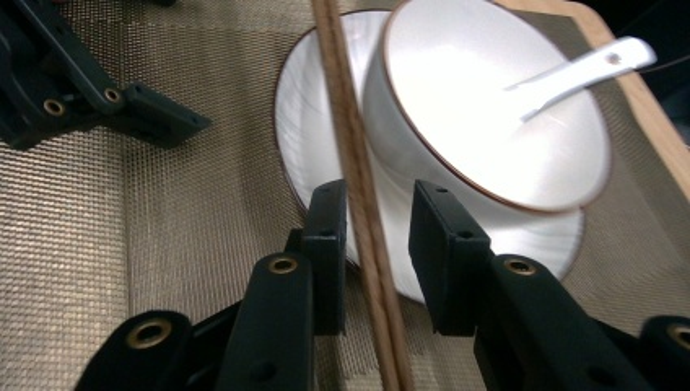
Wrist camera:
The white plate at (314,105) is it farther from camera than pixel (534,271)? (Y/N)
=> Y.
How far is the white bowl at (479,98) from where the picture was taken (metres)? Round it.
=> 0.18 m, roughly.
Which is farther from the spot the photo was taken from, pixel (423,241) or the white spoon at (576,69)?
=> the white spoon at (576,69)
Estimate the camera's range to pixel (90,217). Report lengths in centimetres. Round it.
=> Close to 15 cm.
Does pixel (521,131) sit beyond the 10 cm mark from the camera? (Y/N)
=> Y.
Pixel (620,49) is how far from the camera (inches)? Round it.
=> 7 in, roughly.
